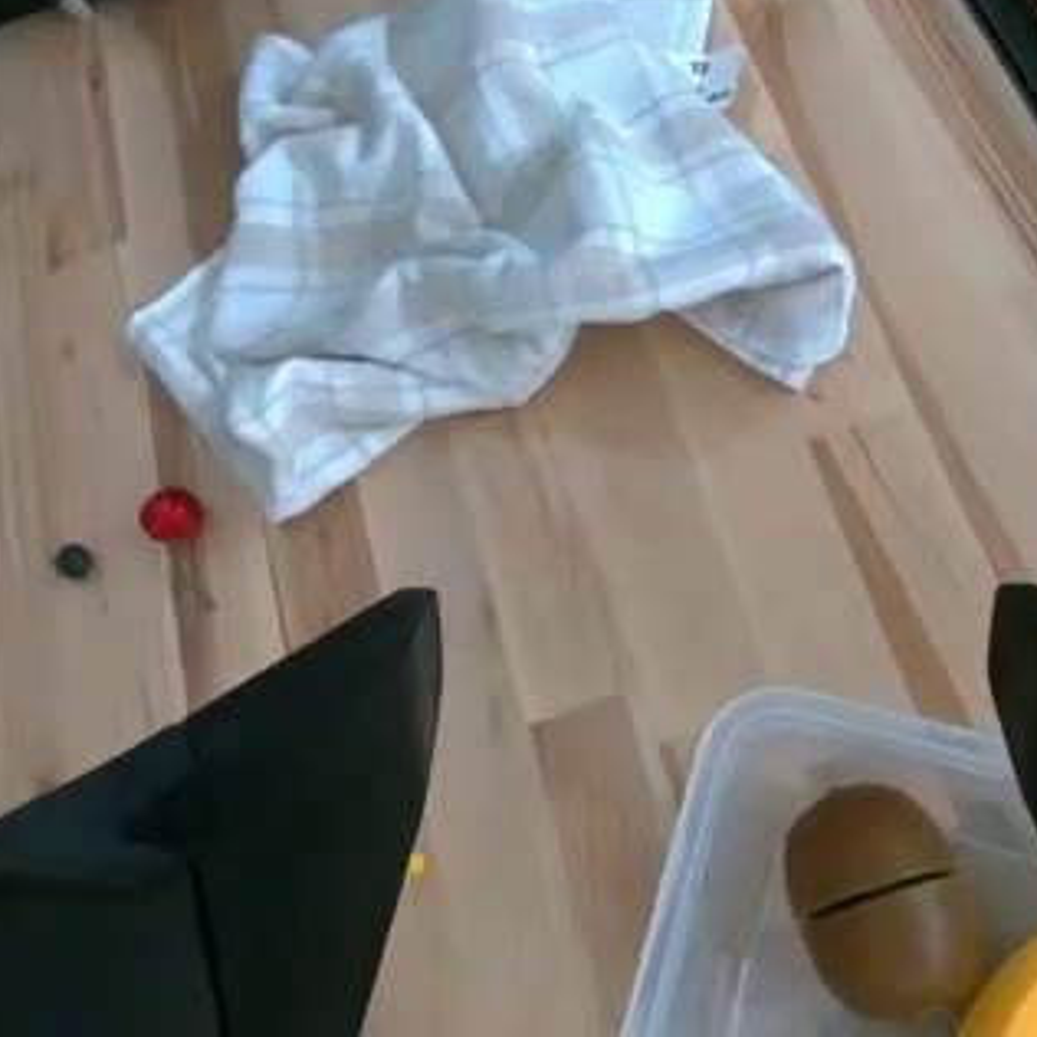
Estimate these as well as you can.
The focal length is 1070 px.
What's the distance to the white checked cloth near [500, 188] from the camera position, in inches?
17.0
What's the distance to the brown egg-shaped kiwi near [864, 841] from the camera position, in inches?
12.3
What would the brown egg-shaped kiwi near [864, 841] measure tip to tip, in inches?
1.8
